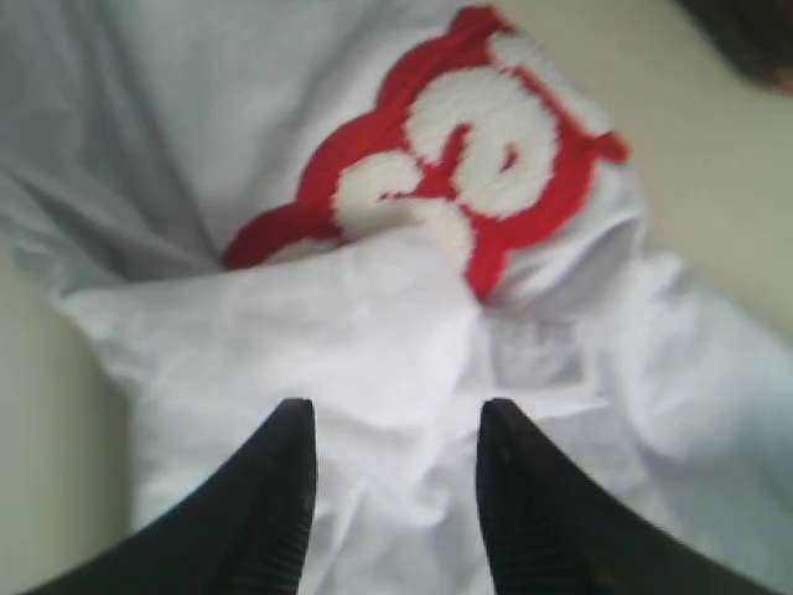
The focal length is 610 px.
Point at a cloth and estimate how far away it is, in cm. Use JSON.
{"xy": [164, 123], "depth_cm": 19.4}
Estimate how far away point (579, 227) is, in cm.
20.4
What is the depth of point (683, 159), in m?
0.243
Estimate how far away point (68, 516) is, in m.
0.180
